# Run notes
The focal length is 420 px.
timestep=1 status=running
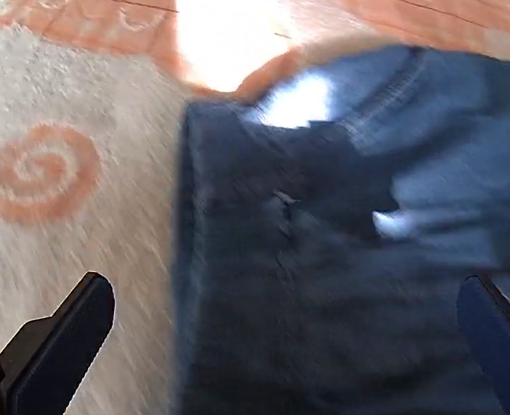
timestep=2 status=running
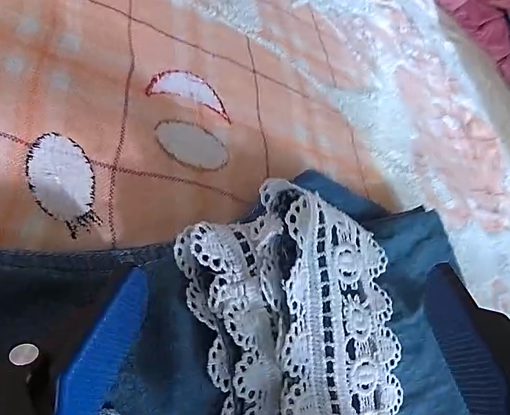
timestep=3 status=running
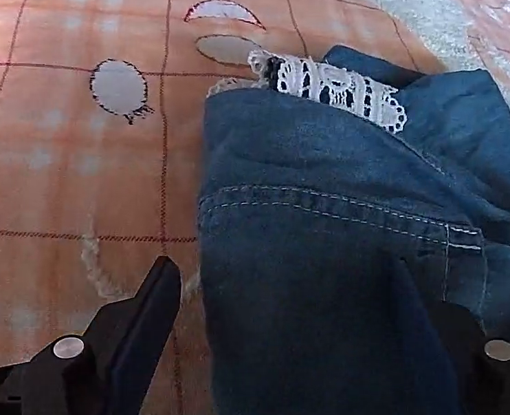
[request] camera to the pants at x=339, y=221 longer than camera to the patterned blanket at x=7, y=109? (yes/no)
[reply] no
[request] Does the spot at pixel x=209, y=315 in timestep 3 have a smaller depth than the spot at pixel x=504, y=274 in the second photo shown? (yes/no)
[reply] yes
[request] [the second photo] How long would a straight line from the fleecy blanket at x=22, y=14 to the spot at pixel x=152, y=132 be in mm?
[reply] 75 mm
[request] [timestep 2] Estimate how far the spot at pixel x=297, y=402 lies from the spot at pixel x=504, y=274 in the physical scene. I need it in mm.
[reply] 303 mm
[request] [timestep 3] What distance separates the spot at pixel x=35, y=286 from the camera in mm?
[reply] 122 mm
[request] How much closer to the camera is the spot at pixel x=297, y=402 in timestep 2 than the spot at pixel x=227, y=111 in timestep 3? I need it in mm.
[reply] 23 mm
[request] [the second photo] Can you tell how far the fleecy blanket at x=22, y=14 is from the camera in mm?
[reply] 138 mm
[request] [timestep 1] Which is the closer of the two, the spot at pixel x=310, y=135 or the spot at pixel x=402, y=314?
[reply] the spot at pixel x=402, y=314
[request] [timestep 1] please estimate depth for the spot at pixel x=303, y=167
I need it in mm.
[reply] 170 mm
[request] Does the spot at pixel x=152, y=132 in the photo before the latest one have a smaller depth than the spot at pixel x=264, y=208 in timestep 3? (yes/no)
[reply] no
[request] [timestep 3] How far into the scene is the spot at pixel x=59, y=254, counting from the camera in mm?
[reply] 130 mm
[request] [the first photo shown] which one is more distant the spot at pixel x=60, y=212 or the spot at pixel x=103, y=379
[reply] the spot at pixel x=60, y=212
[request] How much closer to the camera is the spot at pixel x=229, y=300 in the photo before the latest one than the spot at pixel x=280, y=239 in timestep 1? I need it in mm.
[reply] 30 mm
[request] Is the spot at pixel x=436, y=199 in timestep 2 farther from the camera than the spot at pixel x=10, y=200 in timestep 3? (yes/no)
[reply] yes
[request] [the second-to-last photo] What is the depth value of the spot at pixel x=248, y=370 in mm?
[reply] 118 mm
